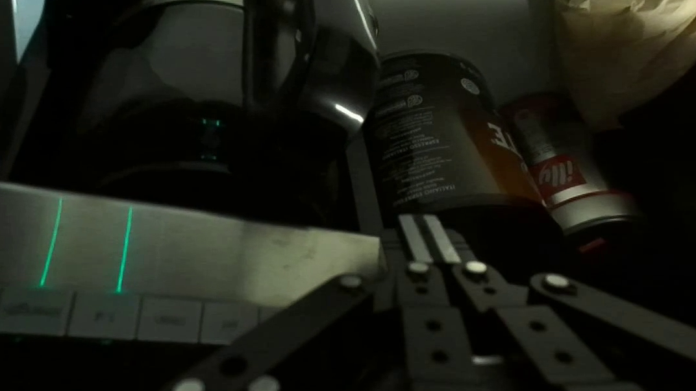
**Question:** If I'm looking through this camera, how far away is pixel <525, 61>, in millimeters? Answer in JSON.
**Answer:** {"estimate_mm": 439}

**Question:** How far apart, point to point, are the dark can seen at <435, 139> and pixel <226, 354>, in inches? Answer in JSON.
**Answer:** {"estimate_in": 10.6}

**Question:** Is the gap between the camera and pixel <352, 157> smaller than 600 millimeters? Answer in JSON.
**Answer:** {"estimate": true}

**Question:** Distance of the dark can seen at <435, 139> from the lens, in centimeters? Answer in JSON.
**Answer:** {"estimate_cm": 33.9}

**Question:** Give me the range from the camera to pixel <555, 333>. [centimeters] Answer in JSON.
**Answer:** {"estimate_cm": 9.8}

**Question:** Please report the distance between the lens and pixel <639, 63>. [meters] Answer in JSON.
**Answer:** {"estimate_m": 0.363}

